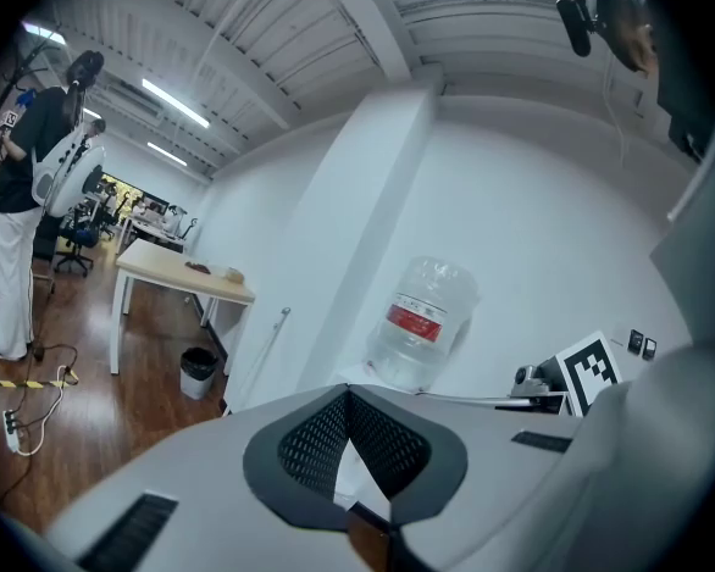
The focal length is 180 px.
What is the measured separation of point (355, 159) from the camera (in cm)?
92.1

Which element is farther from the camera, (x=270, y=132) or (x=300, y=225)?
(x=270, y=132)

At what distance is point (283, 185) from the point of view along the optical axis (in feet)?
5.649

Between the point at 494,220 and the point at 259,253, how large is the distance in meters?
1.778

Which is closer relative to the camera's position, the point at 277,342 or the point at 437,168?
the point at 277,342

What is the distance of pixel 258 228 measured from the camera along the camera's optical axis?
1716 millimetres

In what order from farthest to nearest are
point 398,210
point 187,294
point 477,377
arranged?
point 187,294 > point 398,210 > point 477,377

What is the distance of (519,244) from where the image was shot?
2.168 ft

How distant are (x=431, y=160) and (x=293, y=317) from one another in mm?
1210

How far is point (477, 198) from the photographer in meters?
0.793

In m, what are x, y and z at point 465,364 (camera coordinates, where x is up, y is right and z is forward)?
(-0.318, 0.443, 0.657)

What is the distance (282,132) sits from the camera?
2.389 meters

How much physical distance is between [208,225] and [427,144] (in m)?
3.845

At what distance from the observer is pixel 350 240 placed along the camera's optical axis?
2.566ft

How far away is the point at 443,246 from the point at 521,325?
1.590 ft

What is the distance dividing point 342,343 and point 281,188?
1719 mm

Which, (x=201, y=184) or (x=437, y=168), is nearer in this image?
(x=437, y=168)

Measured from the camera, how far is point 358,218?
795mm

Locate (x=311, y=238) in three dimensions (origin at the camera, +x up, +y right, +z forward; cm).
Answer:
(24.3, -23.1, 90.1)

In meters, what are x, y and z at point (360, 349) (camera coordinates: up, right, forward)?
(-0.321, 0.016, 0.895)

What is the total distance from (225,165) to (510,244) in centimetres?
595.1

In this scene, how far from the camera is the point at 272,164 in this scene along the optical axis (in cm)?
208.5

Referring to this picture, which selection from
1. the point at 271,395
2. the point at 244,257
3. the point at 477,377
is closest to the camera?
the point at 477,377
